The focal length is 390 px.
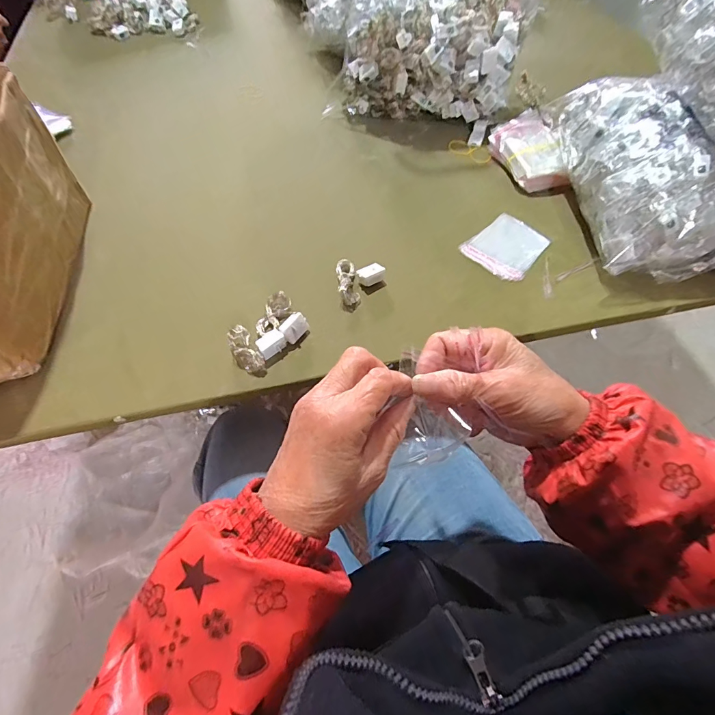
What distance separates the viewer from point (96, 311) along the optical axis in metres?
0.411

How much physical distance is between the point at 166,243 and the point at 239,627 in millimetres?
409

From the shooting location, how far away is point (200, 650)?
184 millimetres

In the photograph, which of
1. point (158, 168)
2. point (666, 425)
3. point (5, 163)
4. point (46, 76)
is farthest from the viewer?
point (46, 76)

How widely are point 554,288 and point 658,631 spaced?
350 millimetres

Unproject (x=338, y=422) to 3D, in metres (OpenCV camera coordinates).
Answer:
(-0.010, 0.035, 0.208)

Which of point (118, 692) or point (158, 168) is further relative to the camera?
point (158, 168)

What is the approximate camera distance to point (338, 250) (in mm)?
451

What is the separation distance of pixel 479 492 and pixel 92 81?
0.890m

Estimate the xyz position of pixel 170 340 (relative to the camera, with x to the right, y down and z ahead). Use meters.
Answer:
(-0.189, -0.018, 0.397)

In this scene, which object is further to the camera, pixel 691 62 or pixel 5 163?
pixel 691 62

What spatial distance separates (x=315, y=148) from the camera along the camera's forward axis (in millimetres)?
561

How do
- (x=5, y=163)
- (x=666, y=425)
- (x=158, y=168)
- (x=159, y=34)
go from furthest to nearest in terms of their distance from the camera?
(x=159, y=34) → (x=158, y=168) → (x=5, y=163) → (x=666, y=425)

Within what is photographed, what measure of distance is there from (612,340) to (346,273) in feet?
2.995

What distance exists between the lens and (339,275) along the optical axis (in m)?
0.429

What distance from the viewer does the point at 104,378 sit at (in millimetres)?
375

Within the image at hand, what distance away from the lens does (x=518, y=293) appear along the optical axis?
1.418ft

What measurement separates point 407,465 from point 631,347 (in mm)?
918

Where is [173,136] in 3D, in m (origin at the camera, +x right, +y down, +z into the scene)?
(-0.263, -0.317, 0.562)

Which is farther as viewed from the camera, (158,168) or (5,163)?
(158,168)

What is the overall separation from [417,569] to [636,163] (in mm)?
457

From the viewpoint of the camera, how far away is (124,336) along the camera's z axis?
15.62 inches

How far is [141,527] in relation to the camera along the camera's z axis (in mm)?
796
